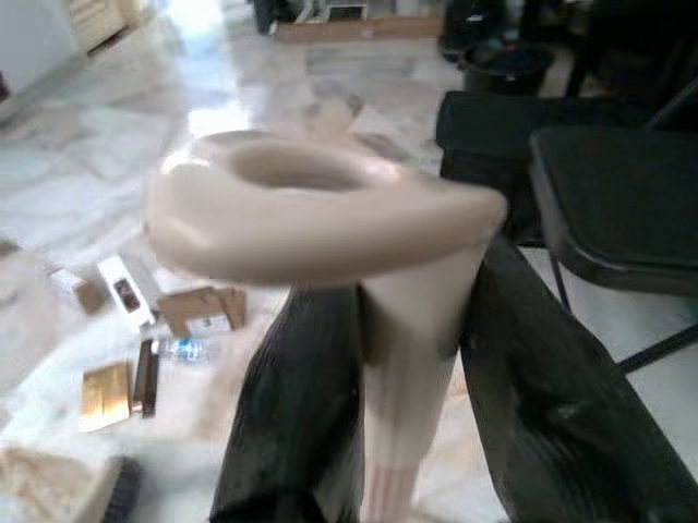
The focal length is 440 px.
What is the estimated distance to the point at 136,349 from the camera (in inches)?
38.10

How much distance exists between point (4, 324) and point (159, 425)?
1.727 ft

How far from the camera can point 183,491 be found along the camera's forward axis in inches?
29.75

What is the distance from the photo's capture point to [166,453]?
802 mm

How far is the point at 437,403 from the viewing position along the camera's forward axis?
103 mm

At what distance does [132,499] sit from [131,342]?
0.34m

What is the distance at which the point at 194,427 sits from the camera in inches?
32.84

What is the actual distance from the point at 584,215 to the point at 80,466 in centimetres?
93.7

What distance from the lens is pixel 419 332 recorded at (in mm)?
78

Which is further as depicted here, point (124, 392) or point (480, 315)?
point (124, 392)

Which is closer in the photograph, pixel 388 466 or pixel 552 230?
pixel 388 466

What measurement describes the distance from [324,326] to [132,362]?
1017mm

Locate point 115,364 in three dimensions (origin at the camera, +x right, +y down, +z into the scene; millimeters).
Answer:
(-502, 231, 935)

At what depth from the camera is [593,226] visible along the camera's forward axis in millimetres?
573

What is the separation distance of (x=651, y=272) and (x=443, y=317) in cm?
55.6

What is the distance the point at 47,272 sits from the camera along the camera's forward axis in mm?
1162

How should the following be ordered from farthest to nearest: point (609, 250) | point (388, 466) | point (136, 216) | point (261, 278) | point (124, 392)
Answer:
point (136, 216)
point (124, 392)
point (609, 250)
point (388, 466)
point (261, 278)

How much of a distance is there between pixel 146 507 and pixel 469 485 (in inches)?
21.31

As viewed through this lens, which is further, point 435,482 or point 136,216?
point 136,216

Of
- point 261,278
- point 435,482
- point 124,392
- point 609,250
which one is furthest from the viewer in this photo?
point 124,392

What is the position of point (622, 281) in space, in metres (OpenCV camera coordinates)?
(0.325, 0.032, 0.534)

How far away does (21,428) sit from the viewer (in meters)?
0.86

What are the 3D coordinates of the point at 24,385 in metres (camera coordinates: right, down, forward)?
(-0.686, 0.272, 0.924)
